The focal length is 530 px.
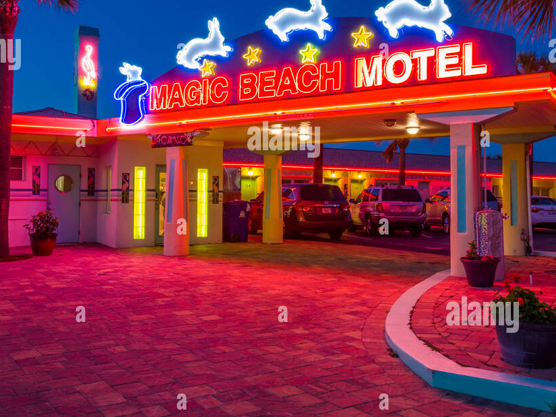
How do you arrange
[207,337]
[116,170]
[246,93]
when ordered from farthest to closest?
[116,170], [246,93], [207,337]

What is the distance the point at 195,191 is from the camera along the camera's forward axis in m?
16.3

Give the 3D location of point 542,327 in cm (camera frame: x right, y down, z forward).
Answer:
(230, 103, 469)

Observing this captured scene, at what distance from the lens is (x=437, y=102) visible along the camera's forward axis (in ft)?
31.1

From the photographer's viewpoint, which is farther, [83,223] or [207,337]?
[83,223]

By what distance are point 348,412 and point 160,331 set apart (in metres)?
3.17

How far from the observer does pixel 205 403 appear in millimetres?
4353

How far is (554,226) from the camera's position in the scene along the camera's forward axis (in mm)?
23171

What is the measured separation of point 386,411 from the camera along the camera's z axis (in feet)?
13.6

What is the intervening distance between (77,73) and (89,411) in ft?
61.1

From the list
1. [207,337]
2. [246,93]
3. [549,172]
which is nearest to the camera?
[207,337]

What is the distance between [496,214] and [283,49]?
5642mm

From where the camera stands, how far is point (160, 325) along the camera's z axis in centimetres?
689

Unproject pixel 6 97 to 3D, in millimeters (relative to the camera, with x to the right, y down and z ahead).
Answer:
(-6396, -2627, 12462)

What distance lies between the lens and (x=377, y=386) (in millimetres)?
4737

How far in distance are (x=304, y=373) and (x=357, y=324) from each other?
2075mm

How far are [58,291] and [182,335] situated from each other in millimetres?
3683

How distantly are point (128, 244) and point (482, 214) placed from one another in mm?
10012

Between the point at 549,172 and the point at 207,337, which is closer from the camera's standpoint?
the point at 207,337

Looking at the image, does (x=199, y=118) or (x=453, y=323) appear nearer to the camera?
(x=453, y=323)

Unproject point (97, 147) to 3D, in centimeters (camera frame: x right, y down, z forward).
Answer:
(-568, -194, 1673)

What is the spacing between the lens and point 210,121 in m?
12.7

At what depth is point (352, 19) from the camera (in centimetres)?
1047
